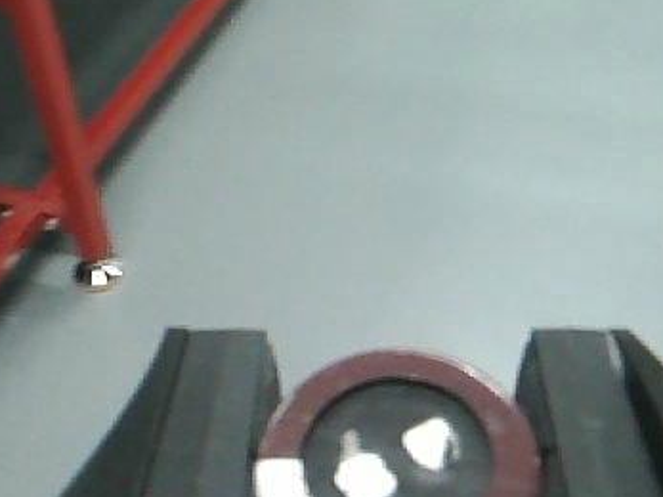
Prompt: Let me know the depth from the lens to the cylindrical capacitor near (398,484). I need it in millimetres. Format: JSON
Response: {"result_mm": 108}

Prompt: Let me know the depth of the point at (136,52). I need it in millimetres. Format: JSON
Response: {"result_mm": 2075}

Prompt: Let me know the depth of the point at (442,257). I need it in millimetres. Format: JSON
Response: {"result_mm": 1596}

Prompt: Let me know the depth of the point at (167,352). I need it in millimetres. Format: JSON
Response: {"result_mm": 123}

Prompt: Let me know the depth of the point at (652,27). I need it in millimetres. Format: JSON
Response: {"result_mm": 2074}

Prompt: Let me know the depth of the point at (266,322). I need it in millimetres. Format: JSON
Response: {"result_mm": 1515}

